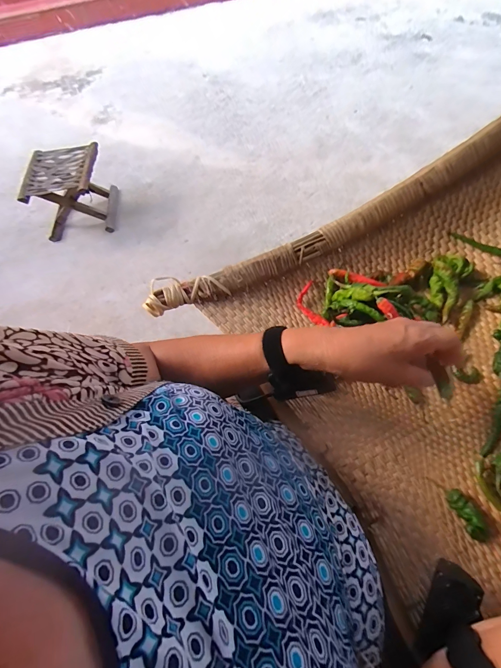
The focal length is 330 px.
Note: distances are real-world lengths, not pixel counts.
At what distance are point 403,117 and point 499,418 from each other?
5.687 feet

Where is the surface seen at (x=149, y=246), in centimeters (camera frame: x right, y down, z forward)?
(-38.6, -33.3, 123.6)

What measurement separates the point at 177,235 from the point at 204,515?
117.8cm

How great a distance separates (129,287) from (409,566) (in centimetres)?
106.8

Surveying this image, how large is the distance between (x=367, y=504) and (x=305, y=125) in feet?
5.822

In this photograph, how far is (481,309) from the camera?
1.549 feet

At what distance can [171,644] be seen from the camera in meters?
0.153

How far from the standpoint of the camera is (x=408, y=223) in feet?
1.667

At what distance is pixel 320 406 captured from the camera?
1.358 ft

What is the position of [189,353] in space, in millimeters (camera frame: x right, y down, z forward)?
(-66, 21, 355)

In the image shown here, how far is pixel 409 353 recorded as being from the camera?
0.302 meters

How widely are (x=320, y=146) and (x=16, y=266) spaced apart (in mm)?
1385

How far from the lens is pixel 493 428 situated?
1.322ft

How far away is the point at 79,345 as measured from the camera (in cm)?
27.6

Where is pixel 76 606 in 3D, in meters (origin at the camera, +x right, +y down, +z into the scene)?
(-0.074, 0.116, 0.141)

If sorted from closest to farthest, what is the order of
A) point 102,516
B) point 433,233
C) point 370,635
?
point 102,516 → point 370,635 → point 433,233

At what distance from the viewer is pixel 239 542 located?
0.207 metres

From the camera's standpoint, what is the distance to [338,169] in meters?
1.418

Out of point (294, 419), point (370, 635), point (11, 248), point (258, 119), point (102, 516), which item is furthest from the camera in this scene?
point (258, 119)

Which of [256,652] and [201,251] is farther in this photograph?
[201,251]

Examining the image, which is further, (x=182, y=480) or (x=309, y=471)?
(x=309, y=471)

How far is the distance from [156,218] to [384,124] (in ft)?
3.837
